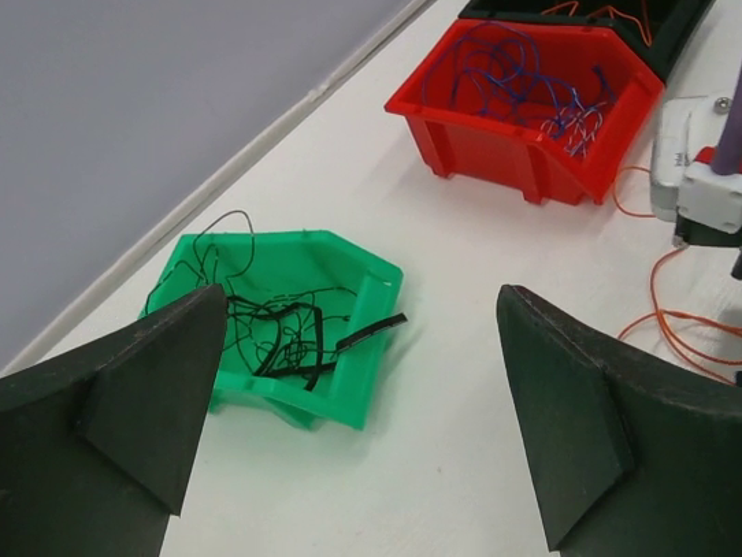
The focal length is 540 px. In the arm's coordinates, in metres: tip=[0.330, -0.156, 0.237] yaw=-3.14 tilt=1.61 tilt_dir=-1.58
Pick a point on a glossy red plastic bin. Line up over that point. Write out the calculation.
Glossy red plastic bin: at (457, 140)
Spot straight below the gripper: (518, 503)
Error right in the picture ≈ 0.006 m (measured parallel to the ground, though from here the point appears left of the landing spot)
Error up in the picture ≈ 0.251 m
Picture right, in the arm's axes = (cos(yaw), sin(yaw)) = (cos(-3.14), sin(-3.14)) = (-1.000, -0.002)
Picture up, in the arm's axes = (-sin(yaw), cos(yaw)) = (0.002, -1.000)
Move = error right × picture right + error up × picture up = 0.006 × (-1.000, -0.002) + 0.251 × (0.002, -1.000) = (-0.005, -0.251) m
Target = tip + move = (0.330, -0.156) + (-0.005, -0.251) = (0.325, -0.407) m
Length of the move = √((-0.005)² + (-0.251)²) = 0.251 m
Lined up before moving (within 0.02 m)? 0.251 ≥ 0.02, so no
